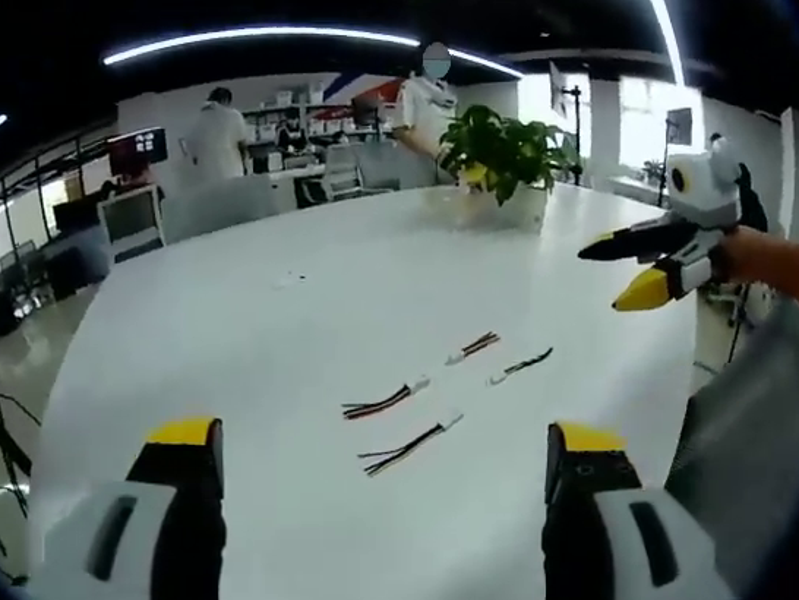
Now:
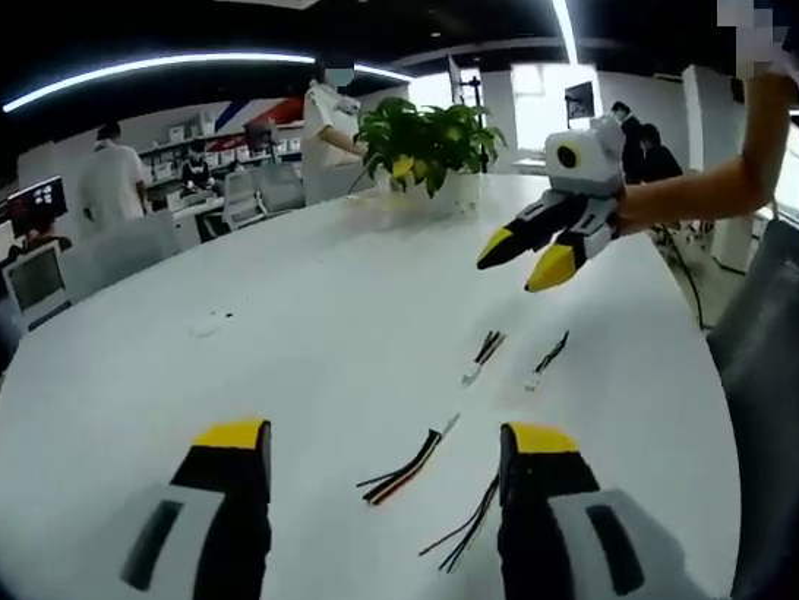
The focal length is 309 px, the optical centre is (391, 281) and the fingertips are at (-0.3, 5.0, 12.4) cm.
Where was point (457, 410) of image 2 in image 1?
[429, 377]
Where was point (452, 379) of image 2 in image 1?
[439, 356]
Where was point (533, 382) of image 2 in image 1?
[498, 378]
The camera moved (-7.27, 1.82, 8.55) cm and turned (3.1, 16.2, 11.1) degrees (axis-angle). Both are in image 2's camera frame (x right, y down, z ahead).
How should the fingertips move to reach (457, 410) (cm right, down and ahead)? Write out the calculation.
Same point in image 1: (429, 377)
Lens distortion: small
Corrected for the turn = (429, 377) rotated by (-3.1, -16.2, -11.1) degrees = (361, 395)
Parallax in x = 361 - 457 = -96 px
Pixels from centre = 361 - 391 = -30 px
Depth = (focal length * move right - pixels from centre * move ahead) / parallax = (309 * (-7.27) - (-30) * 8.55) / (-96) = (-2246.43 - (-256.5)) / (-96) = -1989.93 / (-96) = 20.7 cm
Right of the camera: about 4.8 cm
Down from the camera: about 9.4 cm
Offset = (right, down, depth) - fingertips = (4.8, 9.4, 20.7) - (-0.3, 5.0, 12.4) = (5.1, 4.4, 8.3) cm
Is that point where the fingertips would close? no
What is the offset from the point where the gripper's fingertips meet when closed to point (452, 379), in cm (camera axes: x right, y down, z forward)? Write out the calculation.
Same point in image 1: (439, 356)
Lens distortion: small
Corrected for the turn = (439, 356) rotated by (-3.1, -16.2, -11.1) degrees = (367, 371)
Parallax in x = 367 - 452 = -85 px
Pixels from centre = 367 - 391 = -24 px
Depth = (focal length * move right - pixels from centre * move ahead) / parallax = (309 * (-7.27) - (-24) * 8.55) / (-85) = (-2246.43 - (-205.2)) / (-85) = -2041.23 / (-85) = 24.0 cm
Right of the camera: about 5.0 cm
Down from the camera: about 8.0 cm
Offset = (right, down, depth) - fingertips = (5.0, 8.0, 24.0) - (-0.3, 5.0, 12.4) = (5.3, 3.0, 11.6) cm
Is that point where the fingertips would close? no
